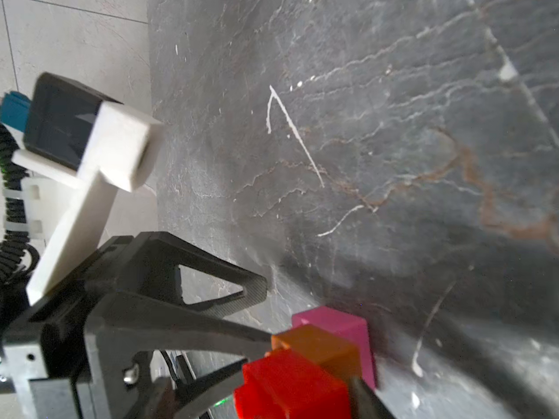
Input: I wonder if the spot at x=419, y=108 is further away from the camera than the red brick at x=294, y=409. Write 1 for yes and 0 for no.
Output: 1
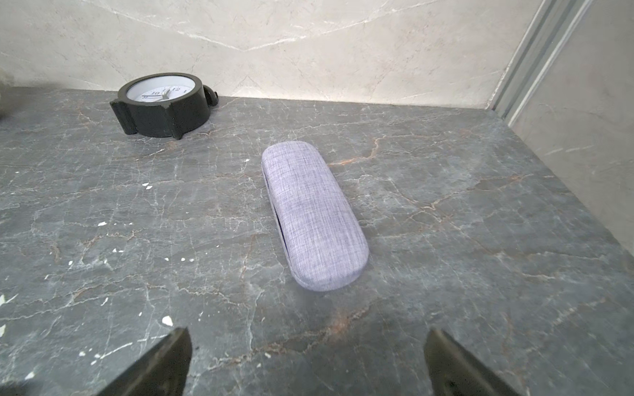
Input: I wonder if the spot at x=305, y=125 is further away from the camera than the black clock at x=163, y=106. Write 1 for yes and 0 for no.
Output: 1
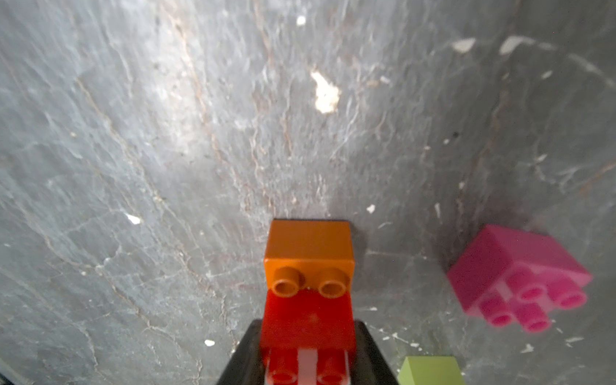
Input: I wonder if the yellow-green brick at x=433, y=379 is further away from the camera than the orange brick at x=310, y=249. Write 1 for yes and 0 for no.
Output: 1
